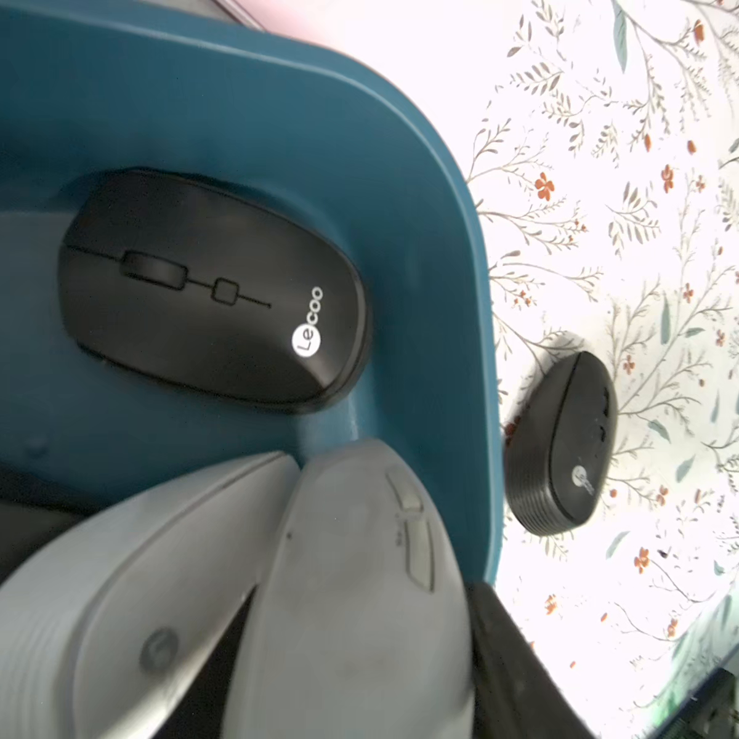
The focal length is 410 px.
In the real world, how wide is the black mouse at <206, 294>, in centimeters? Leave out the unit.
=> 5.2
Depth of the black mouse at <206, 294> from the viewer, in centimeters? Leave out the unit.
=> 11.4
